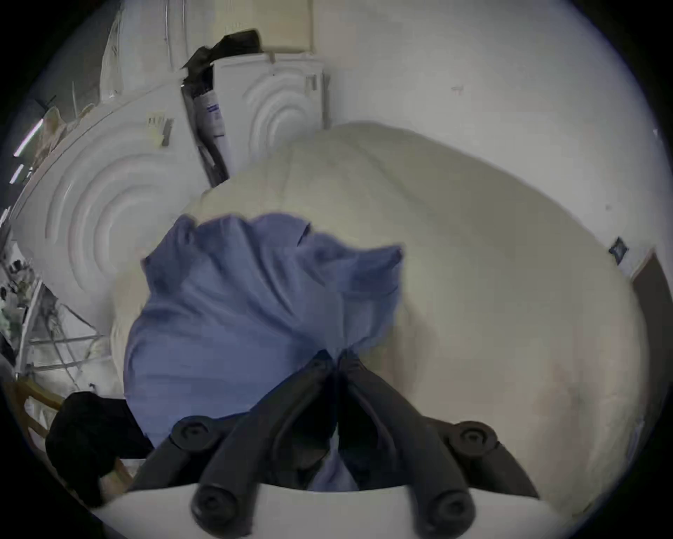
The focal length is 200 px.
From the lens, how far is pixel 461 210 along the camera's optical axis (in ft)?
1.315

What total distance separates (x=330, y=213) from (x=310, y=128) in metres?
0.711

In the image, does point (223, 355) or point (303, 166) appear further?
point (303, 166)

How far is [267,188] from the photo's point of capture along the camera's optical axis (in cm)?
40.3

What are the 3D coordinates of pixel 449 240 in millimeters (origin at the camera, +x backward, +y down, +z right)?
(-331, -56, 211)

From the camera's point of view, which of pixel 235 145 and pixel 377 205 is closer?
pixel 377 205

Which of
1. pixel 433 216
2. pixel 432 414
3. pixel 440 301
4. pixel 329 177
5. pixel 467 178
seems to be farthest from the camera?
pixel 467 178

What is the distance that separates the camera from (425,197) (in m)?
0.415

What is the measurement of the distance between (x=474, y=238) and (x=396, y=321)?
26.6cm

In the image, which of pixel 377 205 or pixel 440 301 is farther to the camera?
pixel 377 205

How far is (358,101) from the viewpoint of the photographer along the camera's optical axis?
2.472ft

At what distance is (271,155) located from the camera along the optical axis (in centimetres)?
52.7

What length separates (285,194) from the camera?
0.389 m

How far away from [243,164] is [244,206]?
34.1cm

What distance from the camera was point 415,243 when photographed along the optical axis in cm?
32.1

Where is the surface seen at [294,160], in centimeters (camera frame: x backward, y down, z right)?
(-49.8, -30.8, -11.9)

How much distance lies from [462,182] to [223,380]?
0.748 metres

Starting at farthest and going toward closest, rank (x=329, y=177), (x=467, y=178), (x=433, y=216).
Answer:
(x=467, y=178) → (x=329, y=177) → (x=433, y=216)

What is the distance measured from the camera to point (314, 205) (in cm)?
36.7

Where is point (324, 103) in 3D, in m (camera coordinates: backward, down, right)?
(-0.834, -0.908, -0.070)

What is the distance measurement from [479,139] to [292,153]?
0.795 meters

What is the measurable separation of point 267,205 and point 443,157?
726mm

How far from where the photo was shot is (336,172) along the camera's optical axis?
1.500ft
